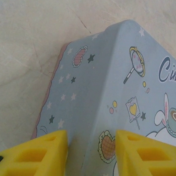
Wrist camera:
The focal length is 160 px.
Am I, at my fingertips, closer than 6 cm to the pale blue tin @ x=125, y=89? yes
